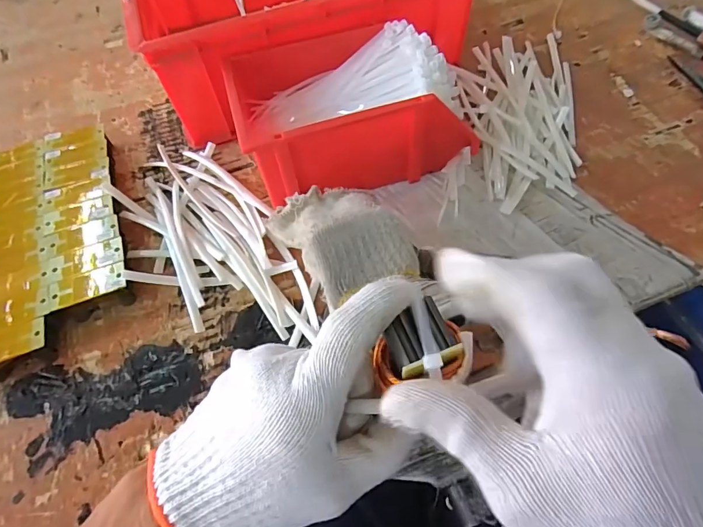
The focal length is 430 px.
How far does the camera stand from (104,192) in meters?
0.48

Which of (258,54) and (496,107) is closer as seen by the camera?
(258,54)

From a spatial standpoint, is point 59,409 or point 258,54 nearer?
point 59,409

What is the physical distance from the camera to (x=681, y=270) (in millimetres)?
424

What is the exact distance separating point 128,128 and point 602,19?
0.74 metres

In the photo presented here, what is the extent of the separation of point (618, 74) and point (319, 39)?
1.409 feet

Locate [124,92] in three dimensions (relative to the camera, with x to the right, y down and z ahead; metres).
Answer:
(-0.338, -0.254, 0.637)

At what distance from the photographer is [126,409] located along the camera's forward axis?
38.6cm

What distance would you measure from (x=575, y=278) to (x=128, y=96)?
0.67 m

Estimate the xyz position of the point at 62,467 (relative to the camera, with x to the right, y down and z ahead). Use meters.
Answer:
(-0.243, 0.172, 0.365)

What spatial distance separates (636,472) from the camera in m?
0.14

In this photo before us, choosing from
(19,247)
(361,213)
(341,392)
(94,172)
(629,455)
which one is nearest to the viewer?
(629,455)

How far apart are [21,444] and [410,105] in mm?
463

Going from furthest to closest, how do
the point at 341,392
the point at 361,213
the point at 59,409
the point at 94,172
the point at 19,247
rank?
the point at 94,172
the point at 19,247
the point at 59,409
the point at 361,213
the point at 341,392

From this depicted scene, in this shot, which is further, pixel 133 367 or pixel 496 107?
pixel 496 107

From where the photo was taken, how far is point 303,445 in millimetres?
186

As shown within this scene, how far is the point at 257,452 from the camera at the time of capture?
188 millimetres

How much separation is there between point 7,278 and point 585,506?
1.672 feet

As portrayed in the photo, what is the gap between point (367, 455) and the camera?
21.2 centimetres

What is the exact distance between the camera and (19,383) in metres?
0.40

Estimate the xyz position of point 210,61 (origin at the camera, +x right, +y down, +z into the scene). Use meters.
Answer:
(-0.156, -0.223, 0.472)

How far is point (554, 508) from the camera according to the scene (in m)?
0.15

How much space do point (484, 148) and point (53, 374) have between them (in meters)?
0.52
